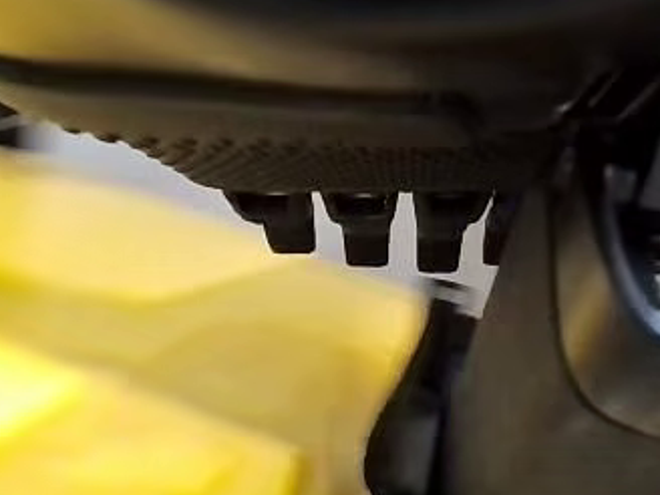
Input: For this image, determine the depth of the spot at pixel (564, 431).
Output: 3 inches
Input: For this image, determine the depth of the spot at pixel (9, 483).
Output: 7 inches
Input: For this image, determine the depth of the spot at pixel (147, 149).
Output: 3 inches
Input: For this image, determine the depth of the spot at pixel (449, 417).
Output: 3 inches
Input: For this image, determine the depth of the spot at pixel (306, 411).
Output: 7 inches
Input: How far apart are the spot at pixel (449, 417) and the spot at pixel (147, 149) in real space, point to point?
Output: 2 inches
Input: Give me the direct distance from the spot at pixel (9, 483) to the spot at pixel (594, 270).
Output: 7 inches
